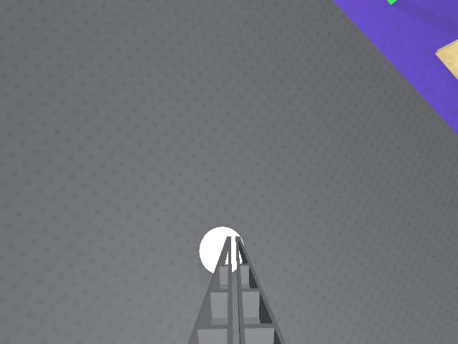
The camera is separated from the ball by 17.6 cm.
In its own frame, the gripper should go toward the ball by 1.4 cm to the left and 2.8 cm down.
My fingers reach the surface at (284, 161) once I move 5.7 cm to the right, 1.8 cm up and 10.9 cm forward.
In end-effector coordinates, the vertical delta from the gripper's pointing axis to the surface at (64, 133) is 5.6 cm up.
